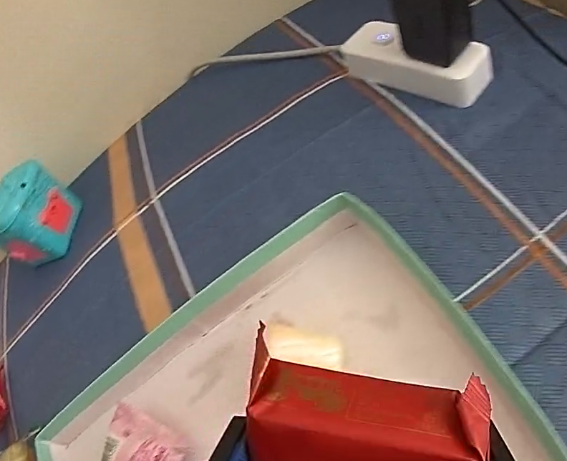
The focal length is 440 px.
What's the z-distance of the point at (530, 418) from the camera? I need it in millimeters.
156mm.

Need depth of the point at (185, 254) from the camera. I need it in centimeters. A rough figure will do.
33cm.

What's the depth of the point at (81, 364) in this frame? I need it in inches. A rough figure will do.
13in.

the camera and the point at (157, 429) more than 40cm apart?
No.

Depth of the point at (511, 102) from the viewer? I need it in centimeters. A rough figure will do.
28cm.

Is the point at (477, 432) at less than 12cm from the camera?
Yes.

